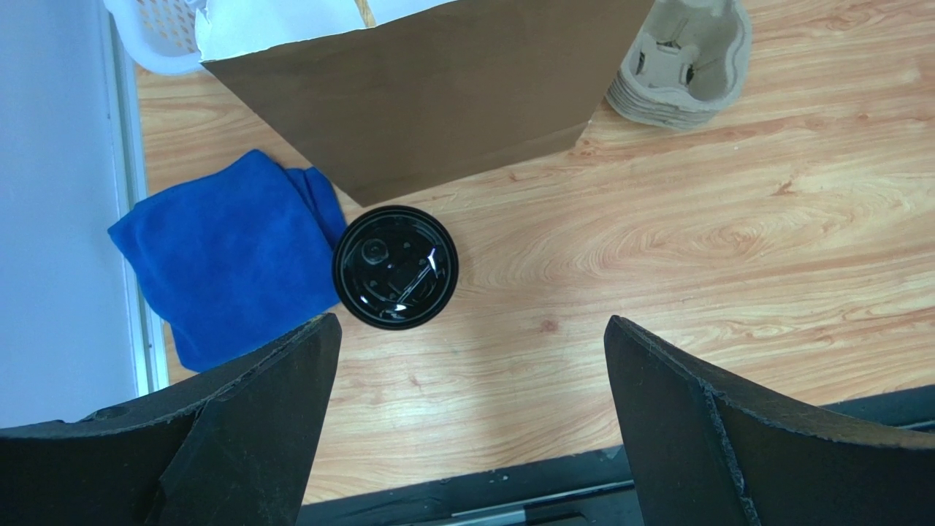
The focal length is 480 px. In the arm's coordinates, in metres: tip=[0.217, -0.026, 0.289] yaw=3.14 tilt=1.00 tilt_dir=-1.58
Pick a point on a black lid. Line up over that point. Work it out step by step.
Black lid: at (394, 265)
Spot straight below the gripper: (469, 327)
Offset right in the image ≈ -0.057 m
Offset up in the image ≈ 0.046 m
Image right, in the arm's axes = (cos(yaw), sin(yaw)) = (cos(3.14), sin(3.14)) = (-1.000, 0.002)
Image up, in the arm's axes = (-sin(yaw), cos(yaw)) = (-0.002, -1.000)
Move = offset right × image right + offset up × image up = -0.057 × (-1.000, 0.002) + 0.046 × (-0.002, -1.000) = (0.057, -0.046) m
Target = tip + move = (0.217, -0.026) + (0.057, -0.046) = (0.274, -0.072) m
Distance to move = √(0.057² + (-0.046)²) = 0.073 m
Lined up already (within 0.02 m)? 0.073 ≥ 0.02, so no
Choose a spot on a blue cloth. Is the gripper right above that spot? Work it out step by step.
Blue cloth: at (225, 242)
Spot straight below the gripper: (469, 327)
Offset right in the image ≈ -0.208 m
Offset up in the image ≈ 0.070 m
Image right, in the arm's axes = (cos(yaw), sin(yaw)) = (cos(3.14), sin(3.14)) = (-1.000, 0.002)
Image up, in the arm's axes = (-sin(yaw), cos(yaw)) = (-0.002, -1.000)
Move = offset right × image right + offset up × image up = -0.208 × (-1.000, 0.002) + 0.070 × (-0.002, -1.000) = (0.208, -0.070) m
Target = tip + move = (0.217, -0.026) + (0.208, -0.070) = (0.425, -0.096) m
Distance to move = √(0.208² + (-0.070)²) = 0.219 m
Lined up (within 0.02 m)? 0.219 ≥ 0.02, so no
